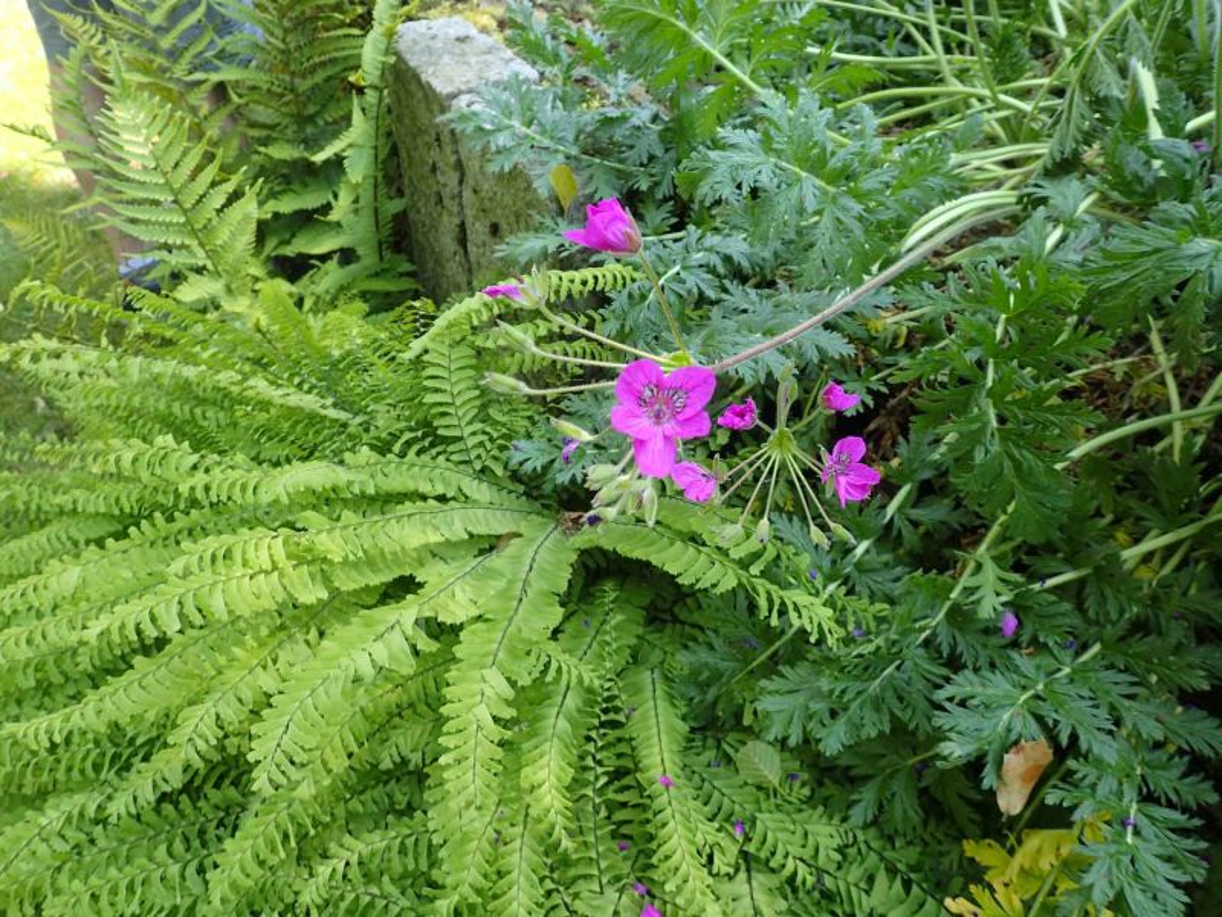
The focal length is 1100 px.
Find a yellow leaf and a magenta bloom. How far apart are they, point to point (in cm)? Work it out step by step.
Yellow leaf: at (1022, 774), depth ≈ 45.5 cm
Magenta bloom: at (660, 411), depth ≈ 39.0 cm
Offset across the image ≈ 21.1 cm
Depth offset = 45.5 − 39.0 = 6.5 cm
Total distance = √(offset across the image² + depth offset²) = √(21.1² + 6.5²) = 22.1 cm
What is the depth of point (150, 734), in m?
0.569
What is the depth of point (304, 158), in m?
0.927
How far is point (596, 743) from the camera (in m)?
0.529
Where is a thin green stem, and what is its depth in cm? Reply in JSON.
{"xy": [843, 300], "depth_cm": 40.4}
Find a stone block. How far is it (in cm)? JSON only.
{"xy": [449, 161], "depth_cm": 79.1}
